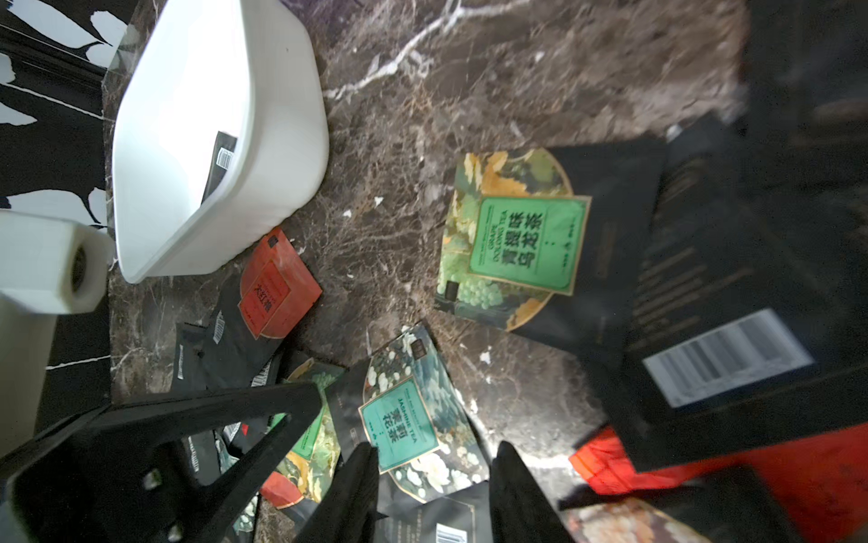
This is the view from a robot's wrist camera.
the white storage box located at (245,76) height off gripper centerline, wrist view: 0.10 m up
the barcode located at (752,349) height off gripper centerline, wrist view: 0.03 m up
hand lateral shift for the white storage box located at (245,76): 0.10 m to the left
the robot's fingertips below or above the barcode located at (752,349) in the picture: Below
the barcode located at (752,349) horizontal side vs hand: Right
